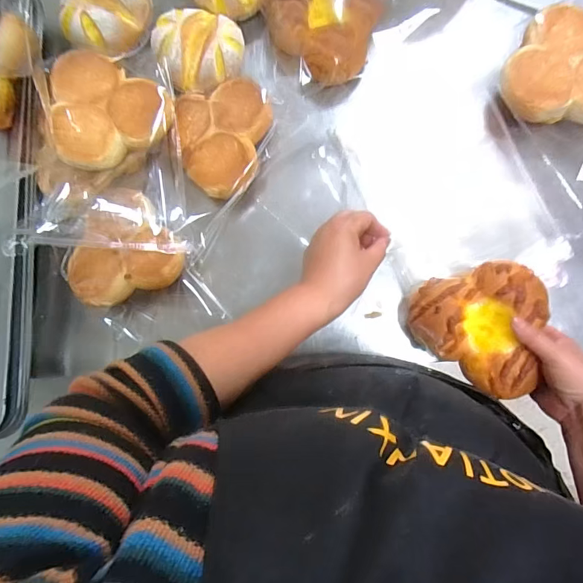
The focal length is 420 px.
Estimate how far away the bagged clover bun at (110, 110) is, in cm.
50.6
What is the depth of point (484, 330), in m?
0.43
